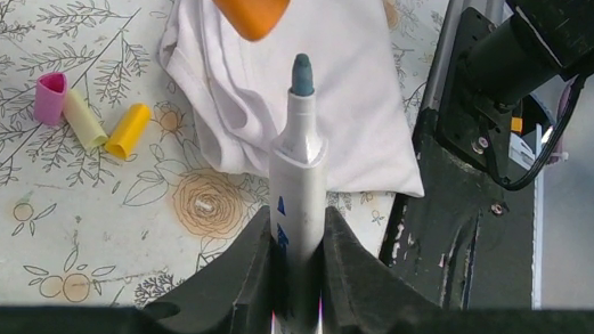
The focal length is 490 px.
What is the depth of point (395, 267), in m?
0.31
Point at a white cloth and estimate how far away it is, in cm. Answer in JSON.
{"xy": [228, 71], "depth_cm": 29.1}
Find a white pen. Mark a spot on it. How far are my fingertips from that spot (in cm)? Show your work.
Where the fingertips would meet: pixel (297, 217), depth ≈ 14.9 cm
White pen: pixel (299, 148), depth ≈ 9.7 cm
Forward = object depth − fingertip depth = 9.7 − 14.9 = -5.2 cm
Right of the fingertips ≈ 0.1 cm
Down from the fingertips ≈ -2.0 cm
Distance = √(forward² + right² + down²) = √((-5.2)² + 0.1² + (-2.0)²) = 5.6 cm
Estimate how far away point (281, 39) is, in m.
0.32
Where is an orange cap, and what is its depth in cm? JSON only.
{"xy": [252, 0], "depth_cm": 8.3}
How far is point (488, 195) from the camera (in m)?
0.38
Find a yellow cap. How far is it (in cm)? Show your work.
Position in the image: (124, 137)
Opposite edges: (114, 155), (145, 105)
Size in the image = √((145 − 114)² + (155 − 105)²) = 59 px
Real size ≈ 3.2 cm
Distance = focal length × real size ÷ size in the image = 490 × 3.2 ÷ 59 = 26.6 cm
